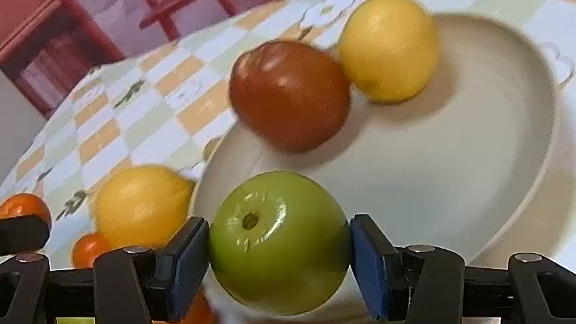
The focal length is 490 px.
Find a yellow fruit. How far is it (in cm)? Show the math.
Location: (391, 42)
Edge pixels: (353, 11), (426, 84)
Apparent span = √((426 − 353)² + (84 − 11)²) = 103 px
Physical span ≈ 5.4 cm
Depth = focal length × physical span ÷ apparent span = 490 × 5.4 ÷ 103 = 25.7 cm
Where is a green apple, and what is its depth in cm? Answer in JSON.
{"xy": [277, 250], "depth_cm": 12.1}
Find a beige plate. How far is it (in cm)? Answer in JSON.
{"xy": [445, 167], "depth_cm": 21.4}
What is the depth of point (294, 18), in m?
0.451
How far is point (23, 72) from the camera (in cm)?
86.5
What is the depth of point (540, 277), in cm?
8.0
